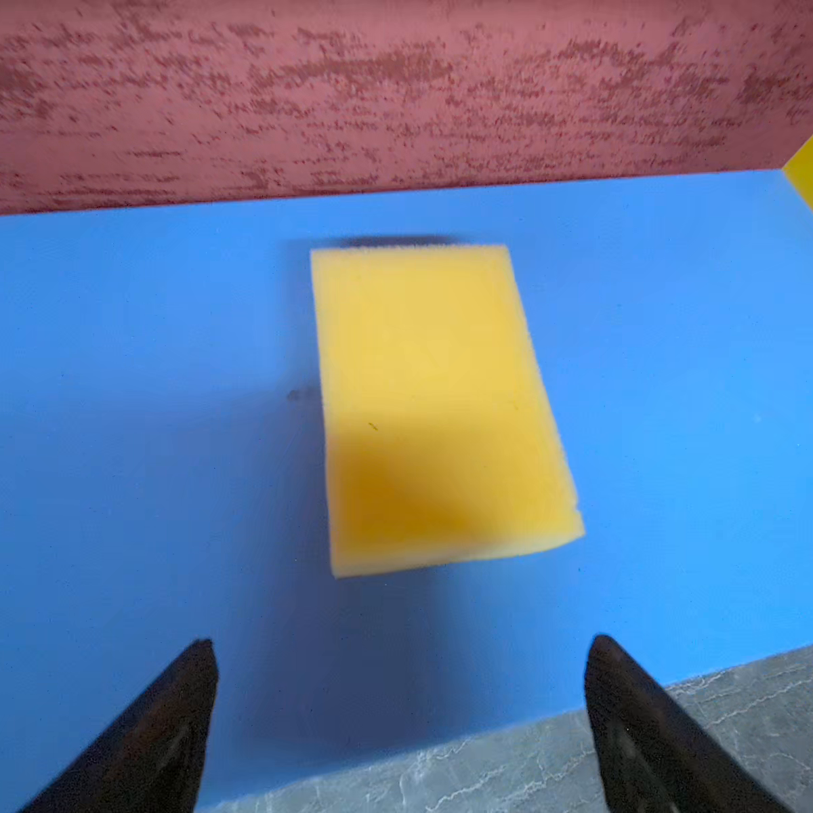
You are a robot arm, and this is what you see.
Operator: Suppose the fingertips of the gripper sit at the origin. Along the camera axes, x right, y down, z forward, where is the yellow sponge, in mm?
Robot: [13, -49, 47]
